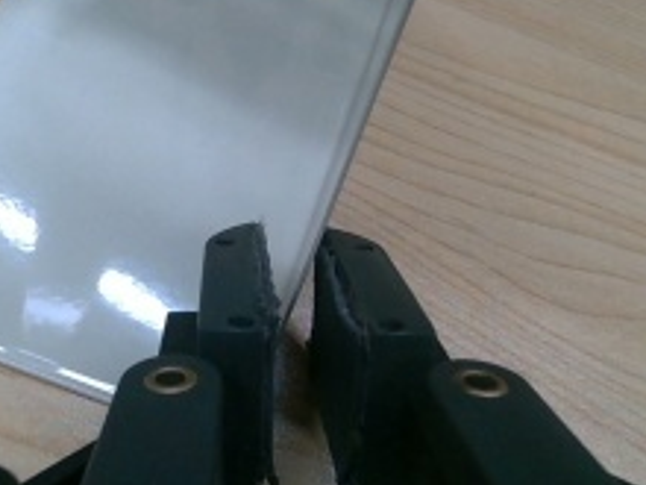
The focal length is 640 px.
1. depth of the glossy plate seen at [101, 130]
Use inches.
5.1 inches
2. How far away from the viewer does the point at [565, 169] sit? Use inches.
6.0 inches
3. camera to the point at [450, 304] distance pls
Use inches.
4.9 inches
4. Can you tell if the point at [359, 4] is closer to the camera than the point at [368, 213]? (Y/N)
N
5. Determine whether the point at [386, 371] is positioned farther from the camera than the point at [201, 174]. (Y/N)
N
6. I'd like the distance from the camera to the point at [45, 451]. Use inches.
3.7 inches
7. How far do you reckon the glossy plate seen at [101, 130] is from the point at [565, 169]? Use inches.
4.1 inches
